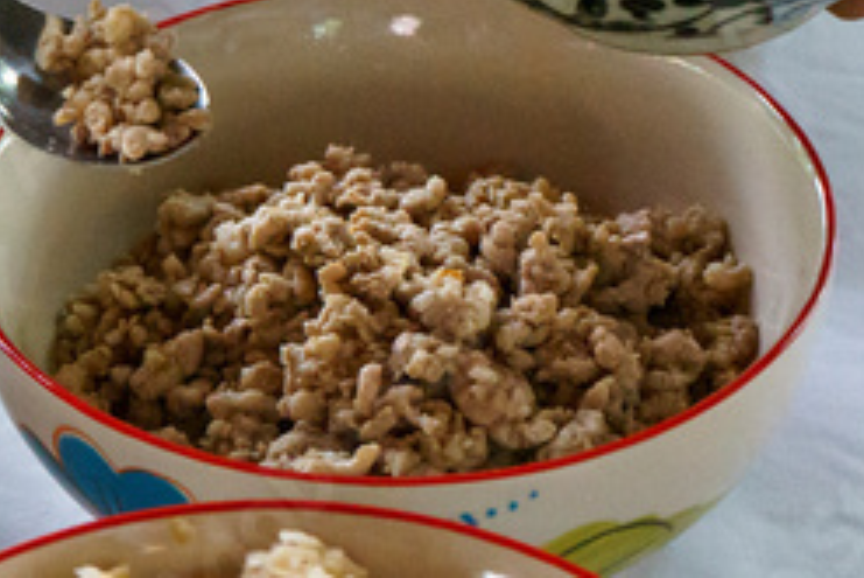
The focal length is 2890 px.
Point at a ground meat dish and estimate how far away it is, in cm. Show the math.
Pixel: (411, 324)
Edge pixels: (61, 331), (746, 310)
Size in the image = sqrt((746 - 61)^2 + (331 - 310)^2) = 685 px
Real size ≈ 15.4 cm
Depth = focal length * real size / size in the image = 2890 * 15.4 / 685 = 65.0 cm
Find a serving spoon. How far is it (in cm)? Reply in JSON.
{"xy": [1, 5], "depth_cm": 70.8}
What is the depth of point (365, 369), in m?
0.622
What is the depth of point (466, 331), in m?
0.629
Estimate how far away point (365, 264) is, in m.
0.648
